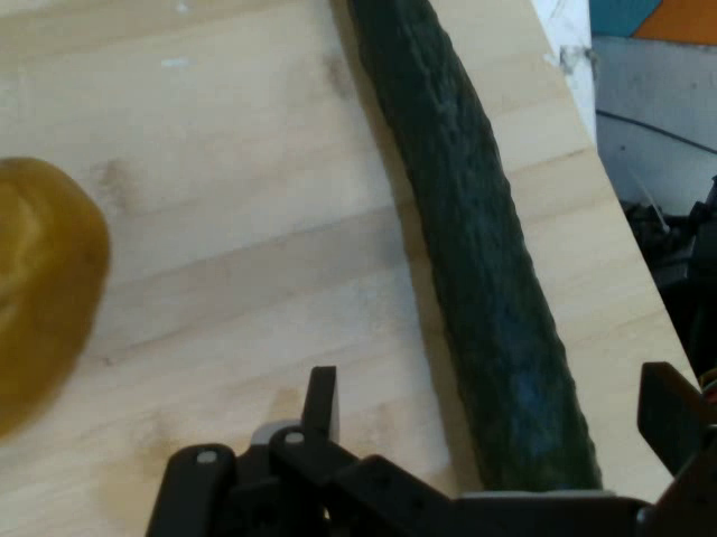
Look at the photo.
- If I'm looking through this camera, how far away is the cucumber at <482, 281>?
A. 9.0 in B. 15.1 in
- A. 9.0 in
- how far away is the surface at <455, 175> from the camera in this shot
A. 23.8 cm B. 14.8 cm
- A. 23.8 cm
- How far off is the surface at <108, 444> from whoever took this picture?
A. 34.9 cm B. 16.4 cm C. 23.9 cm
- C. 23.9 cm
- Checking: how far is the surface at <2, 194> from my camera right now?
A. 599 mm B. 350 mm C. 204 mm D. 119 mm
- C. 204 mm
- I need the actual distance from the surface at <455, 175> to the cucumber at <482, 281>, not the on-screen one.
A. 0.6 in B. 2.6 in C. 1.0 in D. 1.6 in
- D. 1.6 in
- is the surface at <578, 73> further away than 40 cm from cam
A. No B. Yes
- A. No
